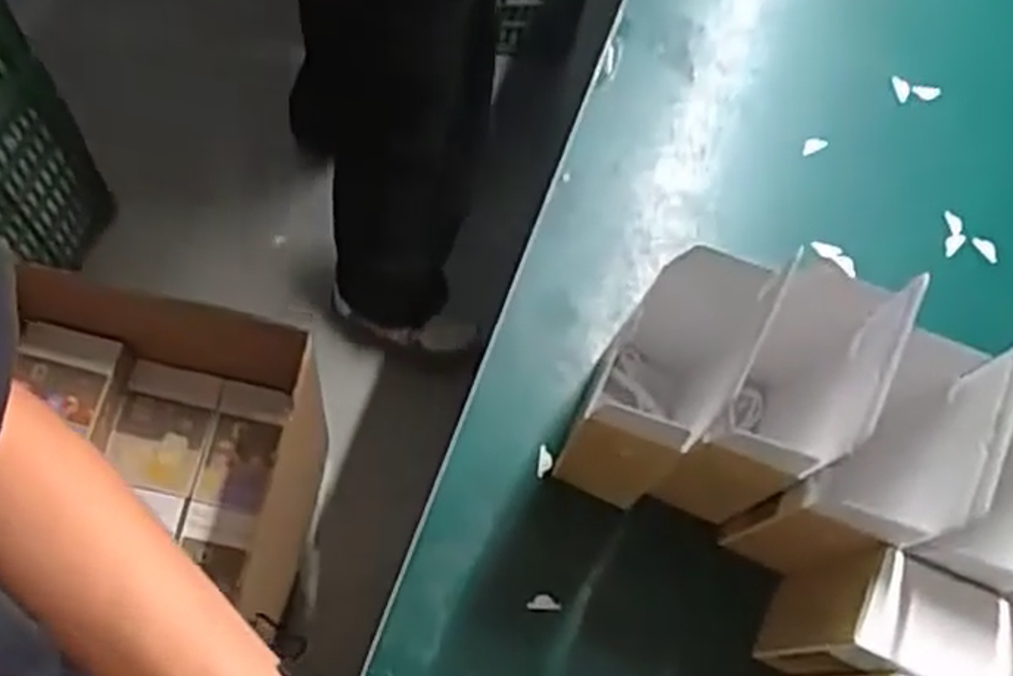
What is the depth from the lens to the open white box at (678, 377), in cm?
68.3
